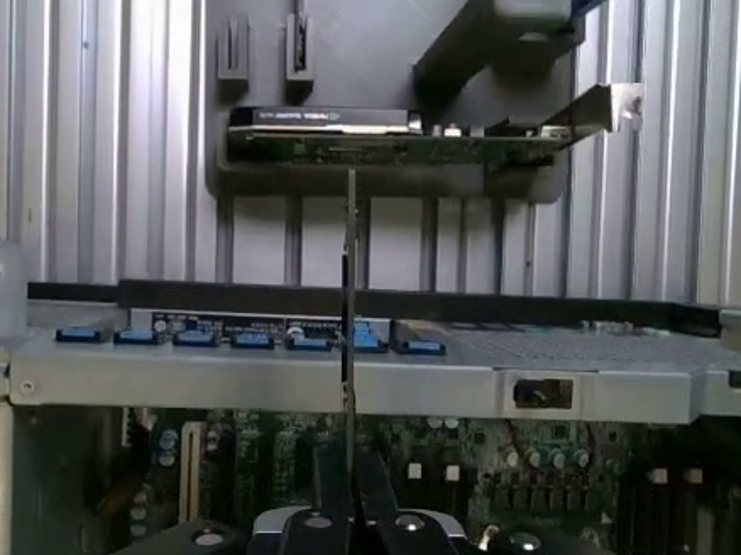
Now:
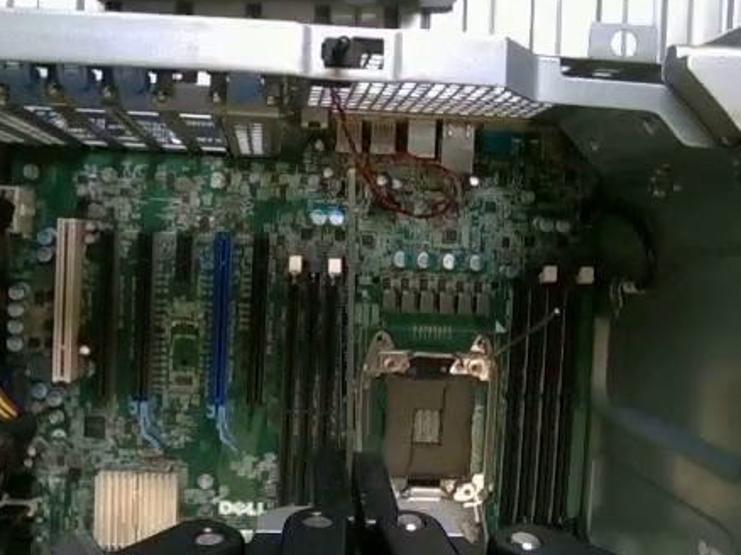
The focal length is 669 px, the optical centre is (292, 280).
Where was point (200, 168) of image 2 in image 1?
hidden
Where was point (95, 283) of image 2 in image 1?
[214, 482]
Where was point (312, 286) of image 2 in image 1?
[426, 484]
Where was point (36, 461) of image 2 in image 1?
out of view
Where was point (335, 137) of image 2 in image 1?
hidden
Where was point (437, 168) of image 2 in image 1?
hidden
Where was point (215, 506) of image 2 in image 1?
out of view
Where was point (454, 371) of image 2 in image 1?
out of view
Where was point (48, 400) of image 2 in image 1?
out of view
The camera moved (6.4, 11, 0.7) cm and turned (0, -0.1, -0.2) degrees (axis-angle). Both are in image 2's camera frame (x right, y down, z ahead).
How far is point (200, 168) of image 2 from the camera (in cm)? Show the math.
Same point in image 1: hidden, so can't triangulate
Depth by eye: about 36.0 cm
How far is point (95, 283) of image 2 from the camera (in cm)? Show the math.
Same point in image 1: (214, 482)
Lens distortion: small
With the camera's turn undone = (214, 482) rotated by (0, 0.1, 0.2) degrees = (214, 482)
Disparity in y = 482 - 283 = 199 px
Pixels from centre = 482 - 280 = 202 px
Depth = (focal length * move down - pixels from centre * move ahead) / disparity = (669 * 11 - 202 * 0.7) / 199 = (7359 - 141.4) / 199 = 7217.6 / 199 = 36.3 cm
